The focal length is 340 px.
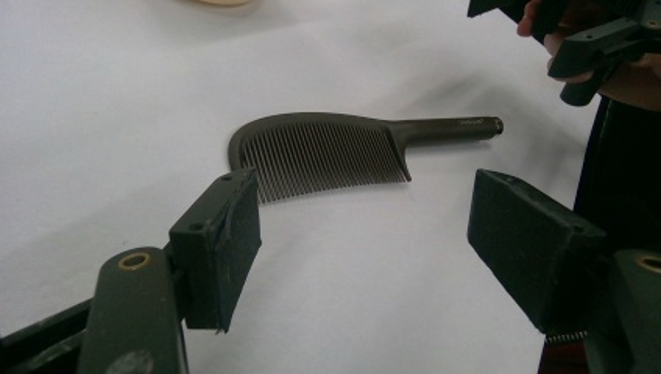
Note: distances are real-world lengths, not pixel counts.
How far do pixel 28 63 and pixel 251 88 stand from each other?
4.08 inches

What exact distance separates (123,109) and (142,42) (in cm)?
5.2

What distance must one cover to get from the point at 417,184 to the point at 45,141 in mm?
194

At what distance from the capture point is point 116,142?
5.93 inches

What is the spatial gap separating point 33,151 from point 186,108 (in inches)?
2.61

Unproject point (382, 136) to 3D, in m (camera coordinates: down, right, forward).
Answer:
(-0.033, 0.033, 0.217)

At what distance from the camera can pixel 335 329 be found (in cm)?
14.8

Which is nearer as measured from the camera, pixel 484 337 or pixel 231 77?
pixel 484 337

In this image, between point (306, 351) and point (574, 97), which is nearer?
point (306, 351)

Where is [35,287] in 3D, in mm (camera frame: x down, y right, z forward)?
(33, -99, 112)

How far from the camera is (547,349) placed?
0.201m

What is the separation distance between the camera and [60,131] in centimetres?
14.3

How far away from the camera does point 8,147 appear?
0.131m

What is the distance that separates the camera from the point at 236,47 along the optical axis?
0.718 ft

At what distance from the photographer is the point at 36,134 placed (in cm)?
13.8

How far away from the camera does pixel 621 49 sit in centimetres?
17.8

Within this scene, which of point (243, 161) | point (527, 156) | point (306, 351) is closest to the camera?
point (306, 351)

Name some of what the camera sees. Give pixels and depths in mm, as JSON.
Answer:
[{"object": "comb", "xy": [320, 153], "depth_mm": 193}]
